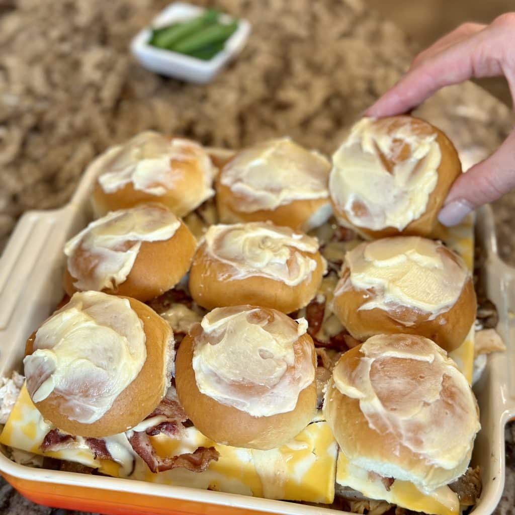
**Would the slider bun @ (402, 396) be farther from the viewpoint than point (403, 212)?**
no

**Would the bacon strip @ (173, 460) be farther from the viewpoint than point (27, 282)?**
no

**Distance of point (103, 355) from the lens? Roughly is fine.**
33 cm

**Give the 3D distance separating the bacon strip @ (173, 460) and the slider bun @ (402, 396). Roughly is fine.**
10 cm

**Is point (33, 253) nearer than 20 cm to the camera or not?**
no

